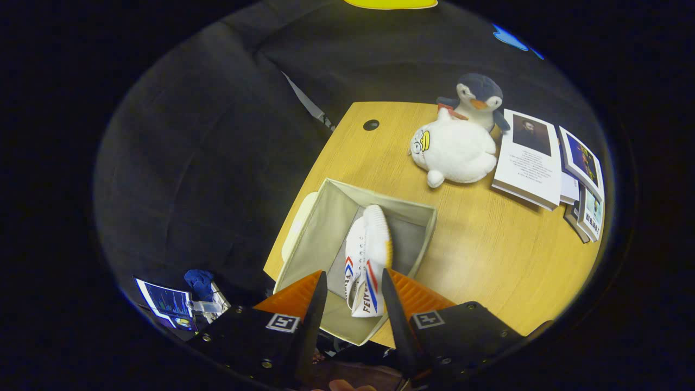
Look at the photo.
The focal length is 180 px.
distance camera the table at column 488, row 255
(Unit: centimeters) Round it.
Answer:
The depth is 28 cm.
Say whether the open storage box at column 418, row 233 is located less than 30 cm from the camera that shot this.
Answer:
no
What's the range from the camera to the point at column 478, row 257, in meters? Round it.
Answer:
Around 0.29 m.
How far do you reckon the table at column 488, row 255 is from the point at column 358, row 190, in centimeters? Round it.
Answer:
It's about 31 cm.
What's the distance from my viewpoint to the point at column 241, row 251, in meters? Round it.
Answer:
Around 0.86 m.
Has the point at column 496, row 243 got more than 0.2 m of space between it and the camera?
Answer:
yes
